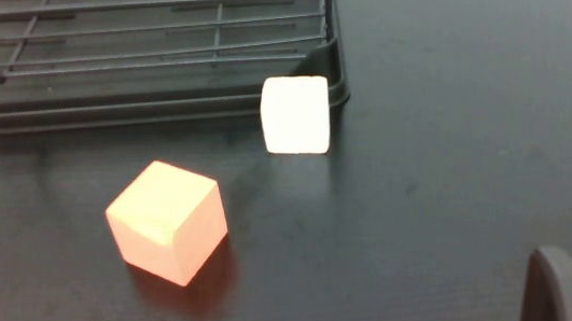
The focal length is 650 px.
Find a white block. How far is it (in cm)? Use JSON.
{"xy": [295, 103], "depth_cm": 37.1}
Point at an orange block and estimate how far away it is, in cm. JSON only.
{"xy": [168, 223], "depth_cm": 29.8}
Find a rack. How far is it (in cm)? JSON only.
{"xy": [77, 18], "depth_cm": 49.3}
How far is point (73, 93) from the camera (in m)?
0.406
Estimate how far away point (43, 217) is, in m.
0.354
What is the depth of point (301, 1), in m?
0.506
